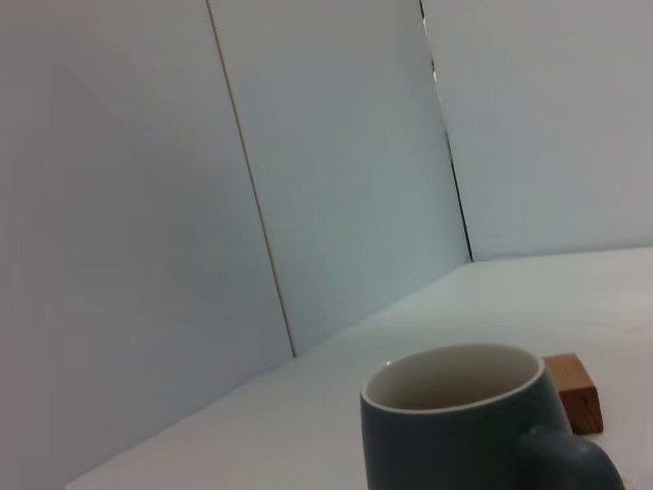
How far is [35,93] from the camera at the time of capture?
1.552ft

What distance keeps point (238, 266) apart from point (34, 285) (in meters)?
0.194

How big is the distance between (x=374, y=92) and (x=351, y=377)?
1.267 ft

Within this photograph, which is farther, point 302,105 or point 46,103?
point 302,105

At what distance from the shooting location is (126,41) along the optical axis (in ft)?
1.744

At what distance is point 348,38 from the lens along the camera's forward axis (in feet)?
2.463

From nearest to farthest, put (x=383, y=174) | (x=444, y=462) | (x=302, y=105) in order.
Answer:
1. (x=444, y=462)
2. (x=302, y=105)
3. (x=383, y=174)

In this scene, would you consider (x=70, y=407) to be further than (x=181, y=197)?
No

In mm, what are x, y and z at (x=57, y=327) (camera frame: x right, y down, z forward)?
(-199, 60, 476)

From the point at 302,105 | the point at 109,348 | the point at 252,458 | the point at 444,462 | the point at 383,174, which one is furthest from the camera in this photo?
the point at 383,174

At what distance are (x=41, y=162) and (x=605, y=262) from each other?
2.033 ft

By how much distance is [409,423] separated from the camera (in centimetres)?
21.3

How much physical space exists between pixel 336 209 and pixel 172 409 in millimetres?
293

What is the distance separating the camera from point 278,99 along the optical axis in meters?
0.659

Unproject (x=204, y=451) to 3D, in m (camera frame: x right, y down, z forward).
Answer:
(-0.088, 0.155, 0.476)

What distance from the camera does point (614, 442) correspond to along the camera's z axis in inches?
13.66

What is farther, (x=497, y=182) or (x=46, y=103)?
(x=497, y=182)

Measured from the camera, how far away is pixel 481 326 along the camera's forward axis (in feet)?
2.028

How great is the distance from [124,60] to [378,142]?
34.8 centimetres

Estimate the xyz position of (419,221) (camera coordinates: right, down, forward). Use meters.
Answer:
(0.136, -0.036, 0.843)

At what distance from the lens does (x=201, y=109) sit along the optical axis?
23.03 inches

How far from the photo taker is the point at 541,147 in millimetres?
820

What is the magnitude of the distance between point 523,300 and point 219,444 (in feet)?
1.195
